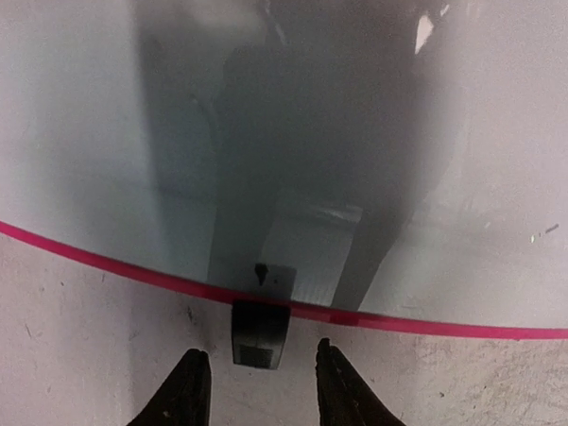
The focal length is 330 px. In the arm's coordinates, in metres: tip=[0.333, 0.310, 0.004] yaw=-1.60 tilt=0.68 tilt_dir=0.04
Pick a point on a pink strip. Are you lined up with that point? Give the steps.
Pink strip: pixel (301, 310)
Spot straight below the gripper: (267, 363)
Gap right in the image: about 0.012 m
Gap up in the image: about 0.016 m
Image right, in the arm's axes = (cos(yaw), sin(yaw)) = (cos(-1.60), sin(-1.60)) = (-0.029, -1.000)
Image up, in the arm's axes = (-sin(yaw), cos(yaw)) = (1.000, -0.029)
Move = gap right * image right + gap up * image up = 0.012 * (-0.029, -1.000) + 0.016 * (1.000, -0.029) = (0.016, -0.012) m
Goal = tip + move = (0.333, 0.310) + (0.016, -0.012) = (0.349, 0.298) m
Distance to move = sqrt(0.016^2 + (-0.012)^2) = 0.02000 m
Lined up (within 0.02 m)? 0.02000 >= 0.02, so no
